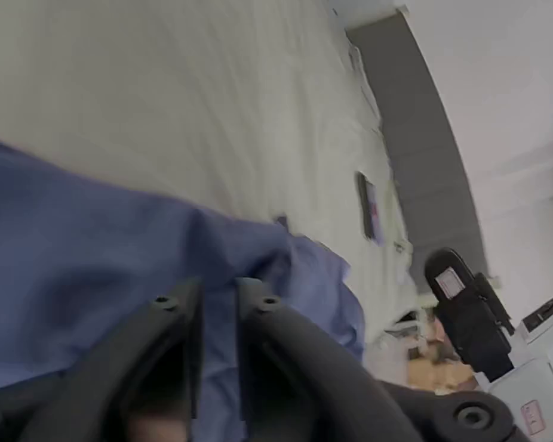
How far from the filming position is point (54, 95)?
0.439 feet

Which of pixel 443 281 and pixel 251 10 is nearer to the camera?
pixel 443 281

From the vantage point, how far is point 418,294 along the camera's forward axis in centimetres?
108.3

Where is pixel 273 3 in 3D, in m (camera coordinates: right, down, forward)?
(0.004, -0.376, 0.507)

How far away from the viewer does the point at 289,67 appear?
0.497 metres

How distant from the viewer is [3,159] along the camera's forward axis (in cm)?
10.5

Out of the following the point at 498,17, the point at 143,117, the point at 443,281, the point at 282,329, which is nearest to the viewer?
the point at 282,329

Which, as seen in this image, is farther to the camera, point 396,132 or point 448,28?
point 448,28

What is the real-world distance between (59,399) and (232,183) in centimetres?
24.5

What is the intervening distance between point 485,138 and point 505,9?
1.518 metres

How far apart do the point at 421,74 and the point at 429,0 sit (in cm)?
46.3

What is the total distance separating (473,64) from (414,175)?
131.3 cm

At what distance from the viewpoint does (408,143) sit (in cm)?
117.8

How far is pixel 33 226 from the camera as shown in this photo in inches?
4.60

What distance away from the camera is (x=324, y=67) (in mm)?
766

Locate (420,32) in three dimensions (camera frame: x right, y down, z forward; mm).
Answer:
(793, -921, 1486)

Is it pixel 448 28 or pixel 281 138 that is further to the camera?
pixel 448 28

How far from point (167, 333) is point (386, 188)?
114.3 cm

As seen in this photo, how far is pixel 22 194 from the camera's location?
0.113 meters

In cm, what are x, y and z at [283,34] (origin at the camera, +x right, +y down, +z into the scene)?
(2.0, -31.3, 51.6)

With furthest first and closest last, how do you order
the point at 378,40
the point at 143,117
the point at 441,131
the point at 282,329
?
the point at 378,40
the point at 441,131
the point at 143,117
the point at 282,329

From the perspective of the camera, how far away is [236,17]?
0.350 m
